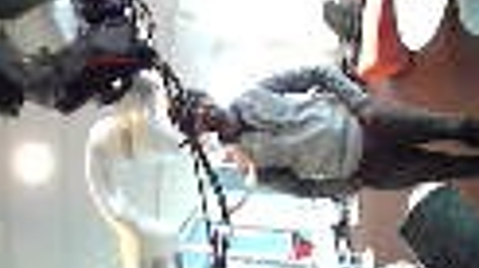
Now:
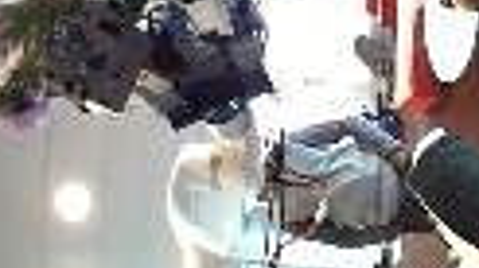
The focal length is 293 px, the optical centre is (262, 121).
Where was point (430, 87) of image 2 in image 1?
[396, 54]
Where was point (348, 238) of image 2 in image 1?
[309, 188]
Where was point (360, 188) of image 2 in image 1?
[325, 138]
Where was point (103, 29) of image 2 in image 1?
moved
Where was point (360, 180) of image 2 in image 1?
[326, 131]
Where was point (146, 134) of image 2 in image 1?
hidden
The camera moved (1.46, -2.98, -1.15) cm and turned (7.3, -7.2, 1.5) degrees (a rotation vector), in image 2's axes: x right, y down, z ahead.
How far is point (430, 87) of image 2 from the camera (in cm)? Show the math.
In image 1: (396, 54)
Lens distortion: too large to triangulate
Depth ~ 256.4 cm
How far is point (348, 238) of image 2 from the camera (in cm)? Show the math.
In image 1: (309, 188)
Lens distortion: too large to triangulate
Depth ~ 110.4 cm
